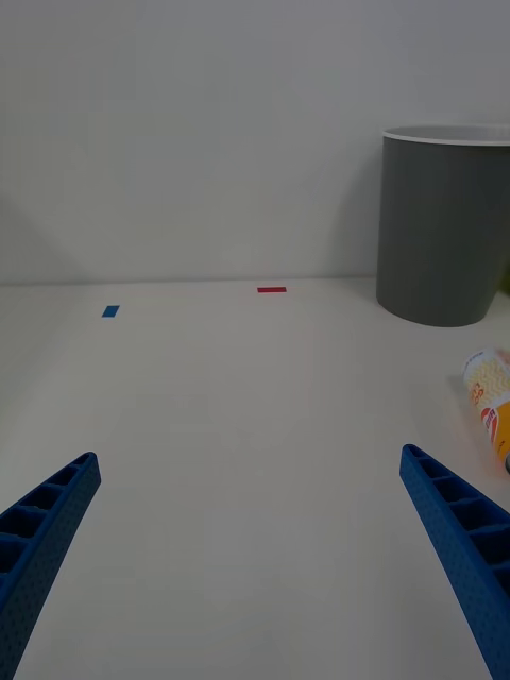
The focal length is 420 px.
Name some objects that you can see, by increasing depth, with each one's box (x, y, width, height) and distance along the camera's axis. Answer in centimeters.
gray trash bin: [377, 125, 133, 201], 49.6 cm
blue tape piece: [102, 305, 17, 13], 61.3 cm
red tape piece: [257, 286, 30, 7], 66.6 cm

